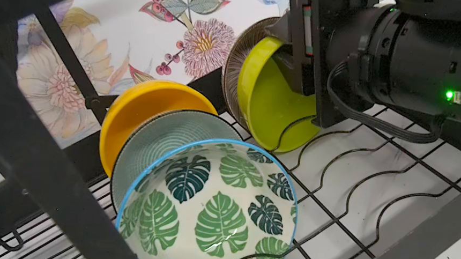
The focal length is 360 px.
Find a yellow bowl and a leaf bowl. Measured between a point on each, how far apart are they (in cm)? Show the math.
Yellow bowl: pixel (151, 98), depth: about 30.8 cm
Leaf bowl: pixel (208, 207), depth: about 28.6 cm
Difference in the image plane: about 10.0 cm
Depth difference = 30.8 - 28.6 = 2.2 cm
Distance = sqrt(difference in the image plane^2 + depth difference^2) = sqrt(10.0^2 + 2.2^2) = 10.2 cm
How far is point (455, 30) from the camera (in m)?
0.19
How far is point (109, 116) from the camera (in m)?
0.30
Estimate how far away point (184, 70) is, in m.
0.53
